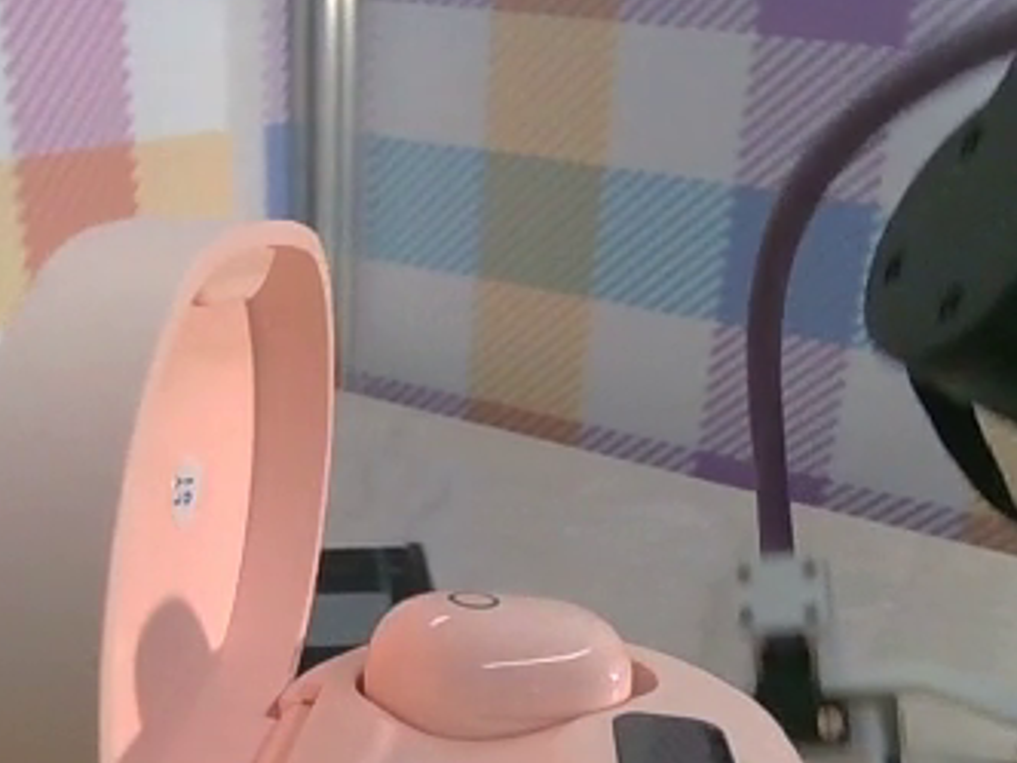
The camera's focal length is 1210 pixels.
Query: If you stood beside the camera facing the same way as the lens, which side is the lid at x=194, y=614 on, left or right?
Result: Left.
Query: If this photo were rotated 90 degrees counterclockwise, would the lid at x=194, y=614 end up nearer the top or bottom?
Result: Bottom.
